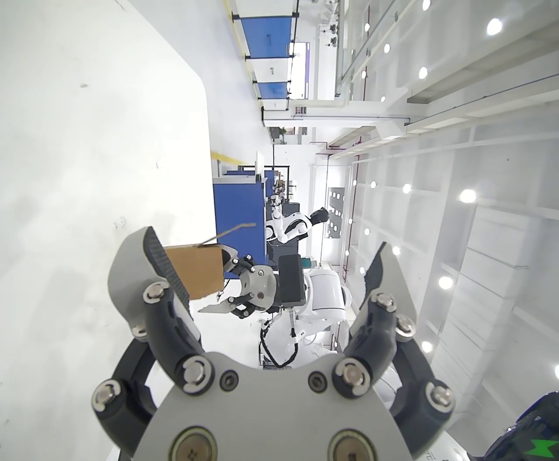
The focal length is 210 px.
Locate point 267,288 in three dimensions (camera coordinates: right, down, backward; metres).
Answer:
(-0.008, 0.089, -0.356)

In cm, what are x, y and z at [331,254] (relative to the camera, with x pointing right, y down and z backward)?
(216.2, 66.7, -764.3)

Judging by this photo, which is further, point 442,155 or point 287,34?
point 442,155

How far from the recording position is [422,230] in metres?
4.948

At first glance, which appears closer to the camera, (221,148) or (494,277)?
(221,148)

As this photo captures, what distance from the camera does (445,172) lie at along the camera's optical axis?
14.565 ft

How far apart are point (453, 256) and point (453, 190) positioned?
4.672 ft

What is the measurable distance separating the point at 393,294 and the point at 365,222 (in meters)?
7.539

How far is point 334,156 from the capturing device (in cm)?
716.9

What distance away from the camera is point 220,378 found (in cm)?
6.1

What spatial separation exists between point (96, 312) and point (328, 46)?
25.422 ft

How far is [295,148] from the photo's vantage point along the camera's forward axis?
23.614 feet

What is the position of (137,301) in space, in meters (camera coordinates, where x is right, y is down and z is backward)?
(-0.054, 0.026, -0.082)

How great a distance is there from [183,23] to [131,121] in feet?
7.670

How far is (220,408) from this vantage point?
5.4 centimetres

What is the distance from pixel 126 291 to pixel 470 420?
20.801ft

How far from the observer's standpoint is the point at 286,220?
8.539 feet

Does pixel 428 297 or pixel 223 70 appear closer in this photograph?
pixel 223 70

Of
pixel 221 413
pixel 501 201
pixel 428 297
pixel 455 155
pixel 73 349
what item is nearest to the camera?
pixel 221 413

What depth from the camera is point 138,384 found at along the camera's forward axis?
0.072 metres

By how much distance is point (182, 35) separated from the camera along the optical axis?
68.84 inches

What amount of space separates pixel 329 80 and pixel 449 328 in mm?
6935

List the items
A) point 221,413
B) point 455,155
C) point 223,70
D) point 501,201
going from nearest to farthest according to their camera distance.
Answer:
point 221,413, point 223,70, point 501,201, point 455,155
